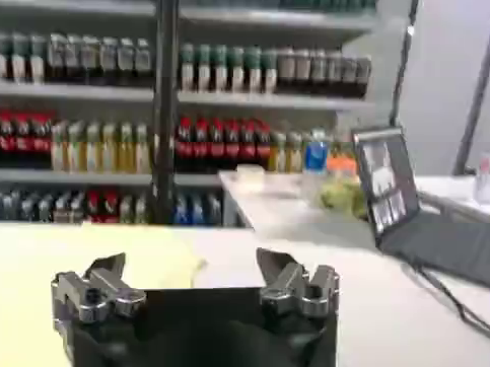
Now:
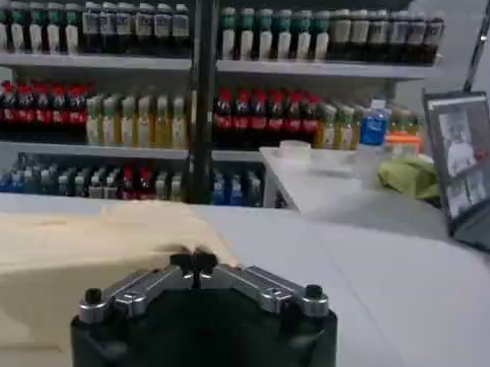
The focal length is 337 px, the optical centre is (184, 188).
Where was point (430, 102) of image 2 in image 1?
[356, 135]
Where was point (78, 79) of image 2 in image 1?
[41, 108]
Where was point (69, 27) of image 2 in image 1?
[34, 58]
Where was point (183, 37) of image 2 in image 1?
[145, 69]
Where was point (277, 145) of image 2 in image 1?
[234, 169]
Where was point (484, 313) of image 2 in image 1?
[399, 307]
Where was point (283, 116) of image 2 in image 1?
[239, 143]
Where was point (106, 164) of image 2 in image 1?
[69, 190]
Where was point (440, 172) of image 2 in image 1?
[367, 193]
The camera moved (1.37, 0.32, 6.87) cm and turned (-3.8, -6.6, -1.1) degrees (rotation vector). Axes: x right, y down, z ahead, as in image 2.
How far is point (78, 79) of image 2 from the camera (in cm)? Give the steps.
Same point in image 1: (41, 108)
Lens distortion: small
Corrected for the turn = (41, 108) rotated by (3.8, 6.6, 1.1) degrees = (84, 85)
Shift in x = 84 - 78 = 6 px, too small to triangulate
Depth by eye ~ 166.3 cm
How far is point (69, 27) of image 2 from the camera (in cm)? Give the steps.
Same point in image 1: (34, 58)
Lens distortion: small
Corrected for the turn = (34, 58) rotated by (3.8, 6.6, 1.1) degrees = (78, 35)
Shift in x = 78 - 69 = 9 px, too small to triangulate
Depth by eye ~ 132.9 cm
